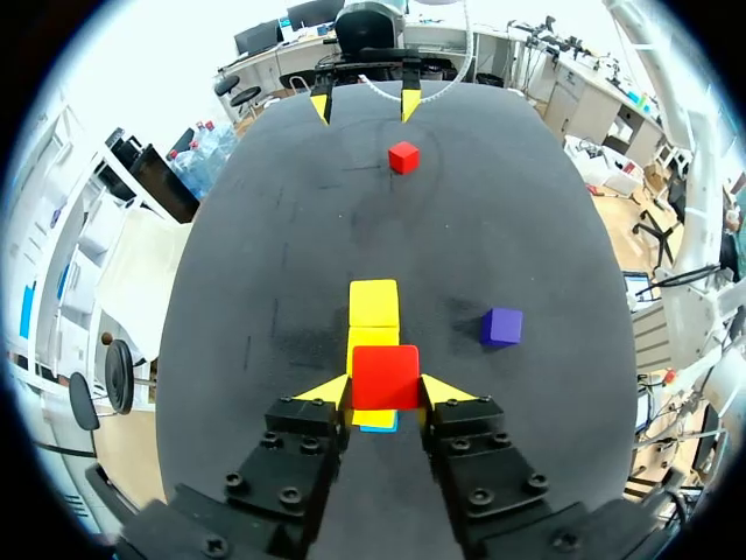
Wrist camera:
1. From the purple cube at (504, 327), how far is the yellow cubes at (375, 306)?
0.122 m.
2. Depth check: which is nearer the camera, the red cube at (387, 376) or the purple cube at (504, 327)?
The red cube.
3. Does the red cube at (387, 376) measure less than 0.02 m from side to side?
No.
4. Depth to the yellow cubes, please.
0.153 m.
